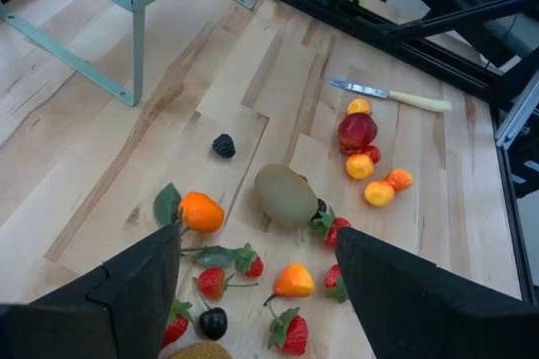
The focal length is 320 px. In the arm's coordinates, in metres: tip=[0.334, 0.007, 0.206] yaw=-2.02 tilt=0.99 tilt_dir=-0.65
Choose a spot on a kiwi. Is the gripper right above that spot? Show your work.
Kiwi: at (285, 194)
Going straight down, the gripper lands at: (177, 333)
Offset right in the picture ≈ 0.091 m
Offset up in the picture ≈ 0.126 m
Picture right, in the arm's axes = (cos(yaw), sin(yaw)) = (cos(-2.02), sin(-2.02)) = (-0.434, -0.901)
Picture up, in the arm's axes = (-sin(yaw), cos(yaw)) = (0.901, -0.434)
Move = offset right × picture right + offset up × picture up = 0.091 × (-0.434, -0.901) + 0.126 × (0.901, -0.434) = (0.074, -0.137) m
Goal = tip + move = (0.334, 0.007) + (0.074, -0.137) = (0.408, -0.130) m
Length of the move = √(0.074² + (-0.137)²) = 0.156 m
Lined up (within 0.02 m)? 0.156 ≥ 0.02, so no
